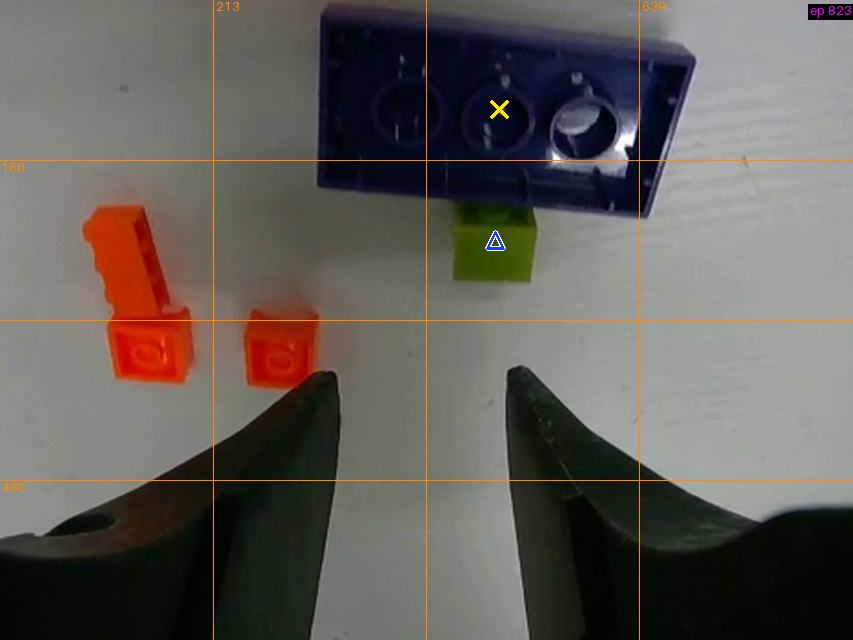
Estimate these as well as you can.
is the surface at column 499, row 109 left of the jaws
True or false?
false

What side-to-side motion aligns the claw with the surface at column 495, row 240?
1.5 centimeters to the right

